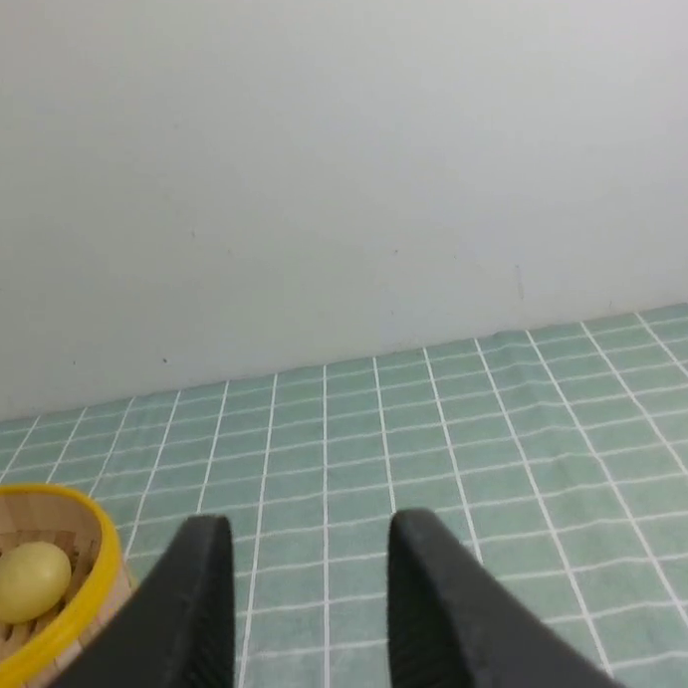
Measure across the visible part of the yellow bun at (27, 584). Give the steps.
Actual span ≈ 4.6 cm
Endpoints: (6, 552), (45, 611)
Span in the image = √((45 − 6)² + (611 − 552)²) = 71 px
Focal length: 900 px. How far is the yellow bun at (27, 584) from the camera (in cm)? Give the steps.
Depth = focal length × actual span ÷ span in the image = 900 × 4.6 ÷ 71 = 58.3 cm
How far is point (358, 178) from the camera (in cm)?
79.8
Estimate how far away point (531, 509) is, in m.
0.599
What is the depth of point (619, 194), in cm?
79.1
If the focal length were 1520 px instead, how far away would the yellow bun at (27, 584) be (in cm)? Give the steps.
Depth = focal length × actual span ÷ span in the image = 1520 × 4.6 ÷ 71 = 98.5 cm
